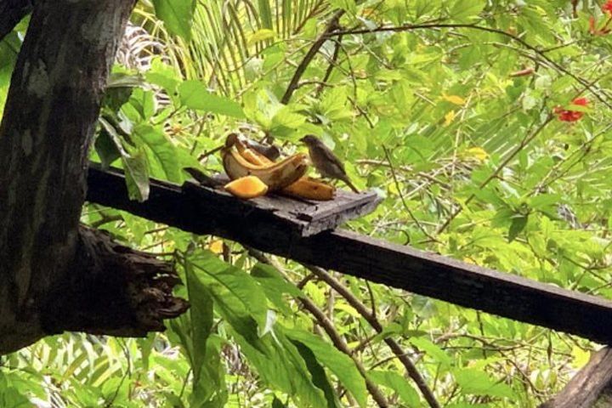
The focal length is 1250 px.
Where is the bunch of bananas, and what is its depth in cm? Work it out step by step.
Position in the image: (269, 173)
Edge pixels: (223, 160), (334, 192)
Size in the image = sqrt((334 - 223)^2 + (192 - 160)^2) = 116 px
True size: about 21.4 cm
Depth = focal length * true size / size in the image = 1250 * 21.4 / 116 = 230.6 cm
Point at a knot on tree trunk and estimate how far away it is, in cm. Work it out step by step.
Position in the image: (112, 291)
Edge pixels: (49, 294), (178, 282)
Size in the image = sqrt((178 - 49)^2 + (294 - 282)^2) = 130 px
True size: about 21.5 cm
Depth = focal length * true size / size in the image = 1250 * 21.5 / 130 = 206.7 cm
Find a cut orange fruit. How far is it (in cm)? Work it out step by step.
Position in the image: (246, 187)
Edge pixels: (225, 187), (267, 188)
Size in the image = sqrt((267 - 225)^2 + (188 - 187)^2) = 42 px
True size: about 7.3 cm
Depth = focal length * true size / size in the image = 1250 * 7.3 / 42 = 217.3 cm
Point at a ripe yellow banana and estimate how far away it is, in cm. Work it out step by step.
Position in the image: (265, 172)
Edge pixels: (223, 163), (304, 173)
Size in the image = sqrt((304 - 223)^2 + (173 - 163)^2) = 82 px
True size: about 15.0 cm
Depth = focal length * true size / size in the image = 1250 * 15.0 / 82 = 228.7 cm
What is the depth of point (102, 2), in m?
1.959
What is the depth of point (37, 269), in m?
2.003
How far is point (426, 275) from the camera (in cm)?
216.9
